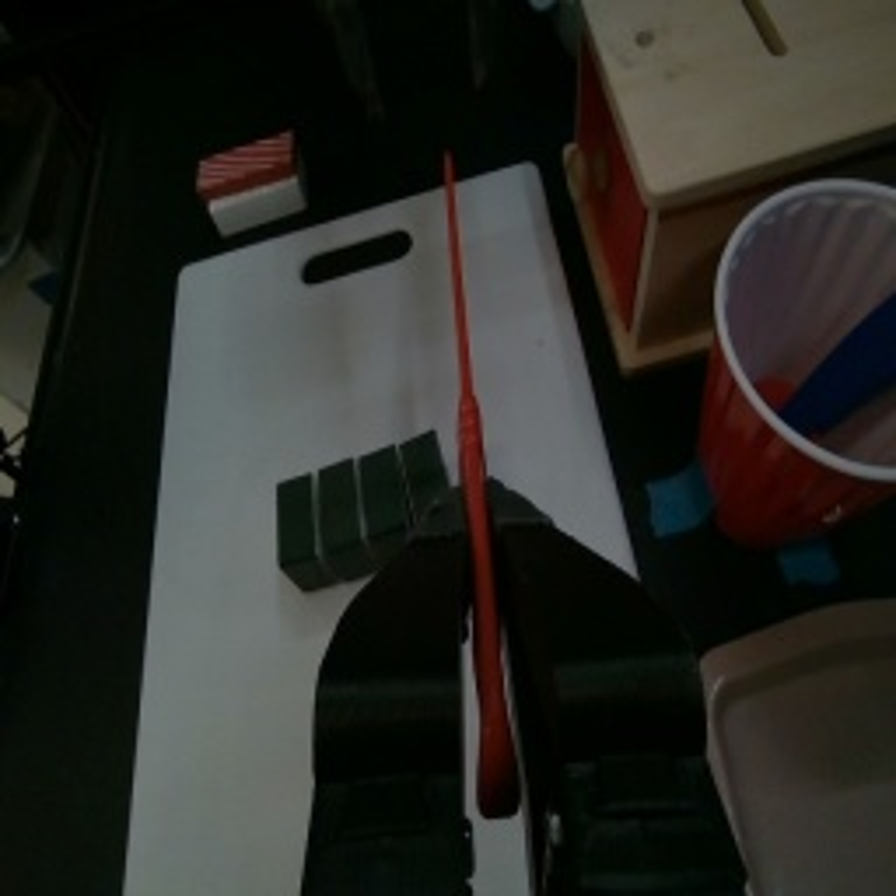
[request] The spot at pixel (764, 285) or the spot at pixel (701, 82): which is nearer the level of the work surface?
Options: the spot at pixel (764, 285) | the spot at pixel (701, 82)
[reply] the spot at pixel (764, 285)
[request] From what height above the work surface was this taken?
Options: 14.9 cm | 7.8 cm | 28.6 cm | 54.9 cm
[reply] 28.6 cm
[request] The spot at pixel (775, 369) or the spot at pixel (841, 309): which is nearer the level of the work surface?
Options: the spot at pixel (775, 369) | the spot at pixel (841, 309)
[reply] the spot at pixel (775, 369)
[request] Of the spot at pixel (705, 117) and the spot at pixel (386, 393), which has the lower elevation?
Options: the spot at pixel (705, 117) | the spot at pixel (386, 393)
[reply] the spot at pixel (386, 393)
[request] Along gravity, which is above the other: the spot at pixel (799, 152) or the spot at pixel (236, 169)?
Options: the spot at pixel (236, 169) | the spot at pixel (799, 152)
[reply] the spot at pixel (799, 152)
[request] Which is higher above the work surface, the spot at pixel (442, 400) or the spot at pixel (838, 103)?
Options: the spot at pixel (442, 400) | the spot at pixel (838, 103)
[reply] the spot at pixel (838, 103)
